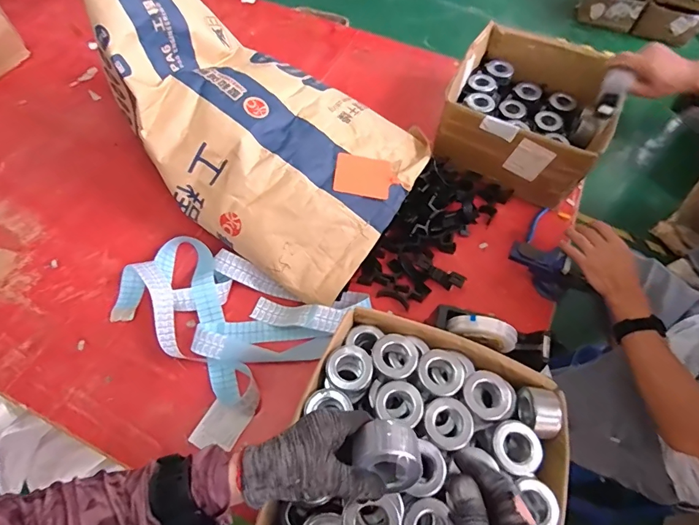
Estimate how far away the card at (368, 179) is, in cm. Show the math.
Endpoints: (334, 170), (397, 182)
Real size ≈ 12.0 cm
Size in the image = √((397 − 334)² + (182 − 170)²) = 64 px
Focal length ≈ 420 px
Distance from the camera = focal length × real size / size in the image = 420 × 12.0 / 64 = 78.8 cm
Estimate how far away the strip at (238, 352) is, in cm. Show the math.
Endpoints: (352, 291), (198, 447)
Real size ≈ 41.4 cm
Size in the image = √((352 − 198)² + (447 − 291)²) = 219 px
Distance from the camera = focal length × real size / size in the image = 420 × 41.4 / 219 = 79.4 cm
